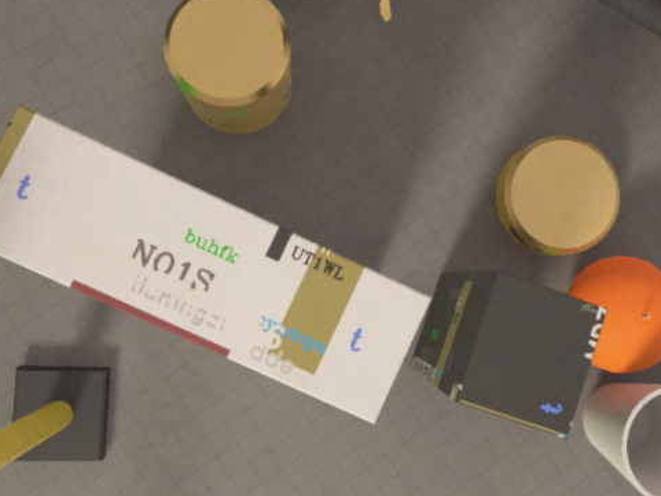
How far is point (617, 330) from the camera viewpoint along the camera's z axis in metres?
0.569

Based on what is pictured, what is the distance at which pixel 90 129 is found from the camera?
632 mm

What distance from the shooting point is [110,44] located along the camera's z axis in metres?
0.634

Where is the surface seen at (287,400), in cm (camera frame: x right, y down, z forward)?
(-2.9, 10.7, 63.1)

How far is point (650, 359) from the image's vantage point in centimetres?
57.8

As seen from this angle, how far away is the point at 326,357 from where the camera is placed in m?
0.344

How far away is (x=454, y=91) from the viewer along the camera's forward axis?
2.110ft

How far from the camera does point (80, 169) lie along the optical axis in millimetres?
343

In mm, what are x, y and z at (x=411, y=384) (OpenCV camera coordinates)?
(59, 98, 634)

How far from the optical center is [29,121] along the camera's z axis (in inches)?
13.51
